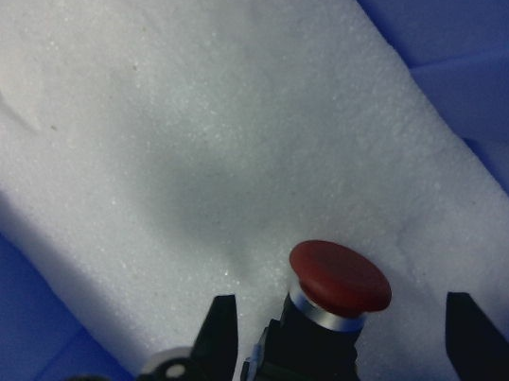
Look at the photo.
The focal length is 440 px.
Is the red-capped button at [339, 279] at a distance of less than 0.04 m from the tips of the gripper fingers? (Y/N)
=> Y
